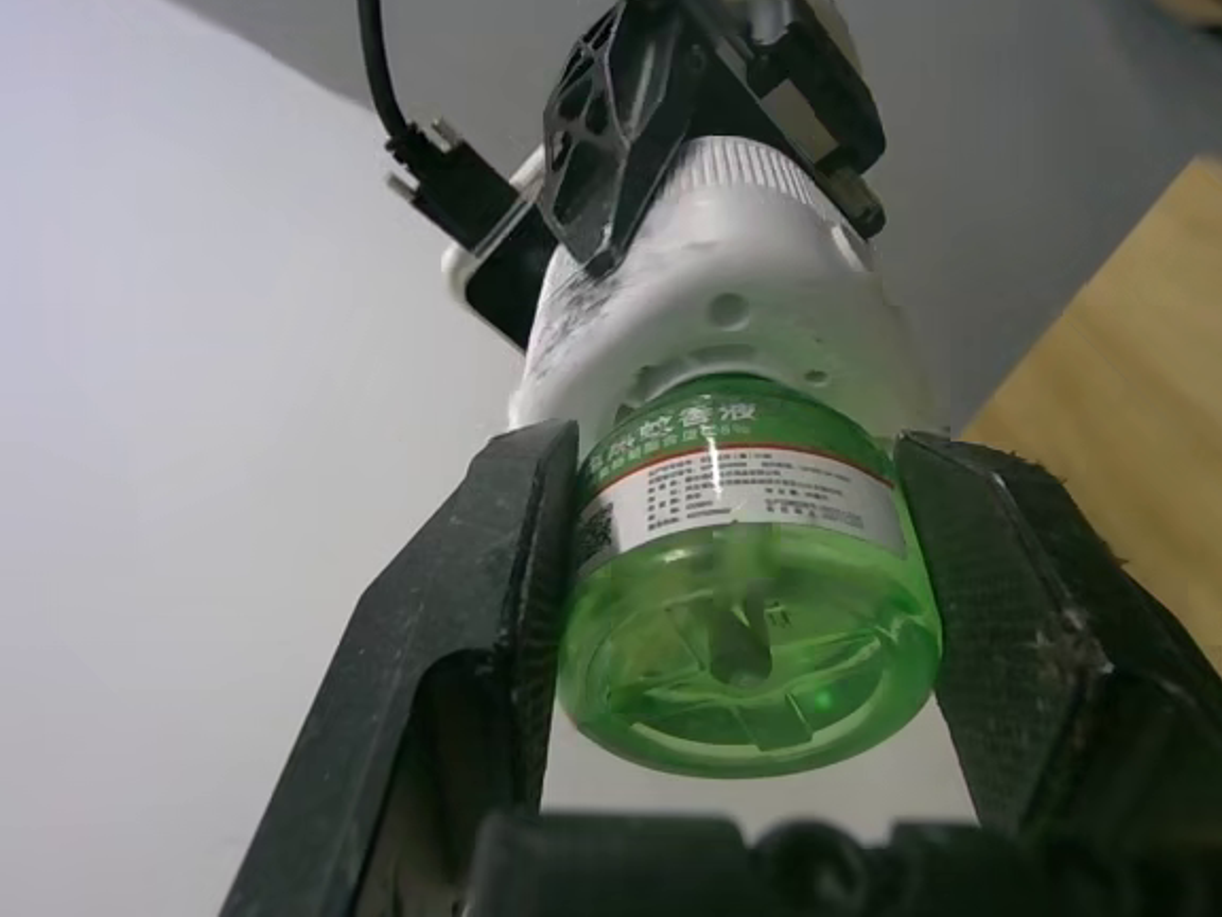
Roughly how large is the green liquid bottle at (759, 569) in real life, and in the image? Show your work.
Actual size ≈ 4.7 cm
Endpoints: (737, 776), (780, 388)
Size in the image = √((780 − 737)² + (776 − 388)²) = 390 px
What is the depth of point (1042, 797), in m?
0.068
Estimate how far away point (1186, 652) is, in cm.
6.4
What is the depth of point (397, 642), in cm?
6.2
